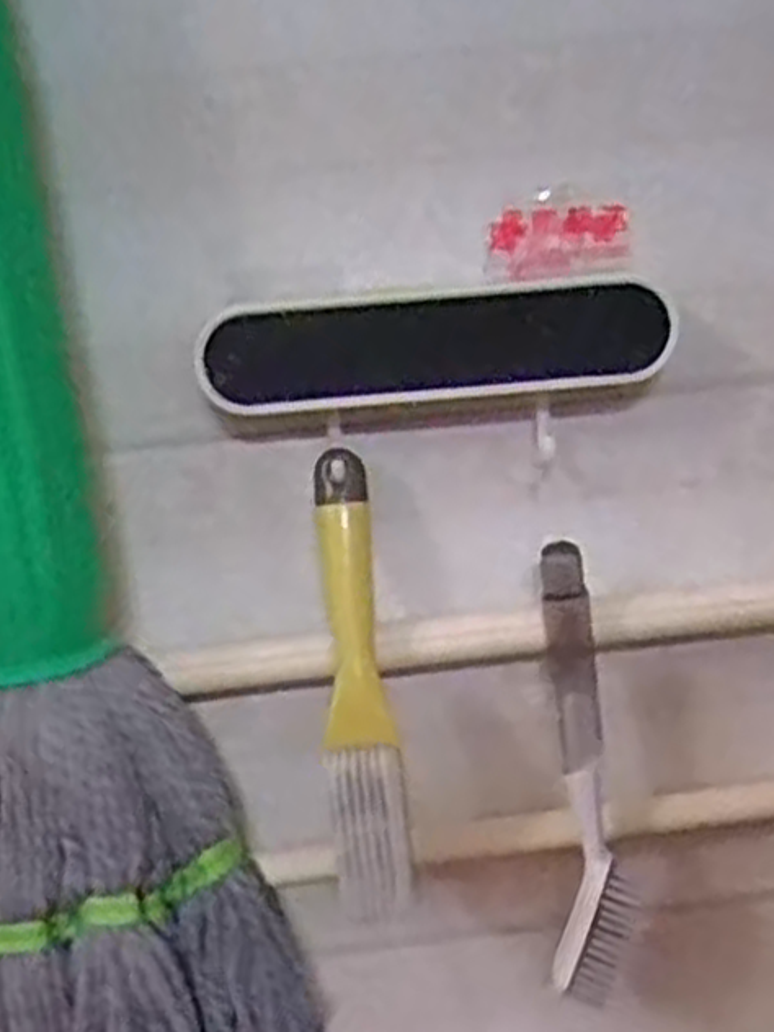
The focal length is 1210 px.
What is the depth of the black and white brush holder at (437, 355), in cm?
57.7
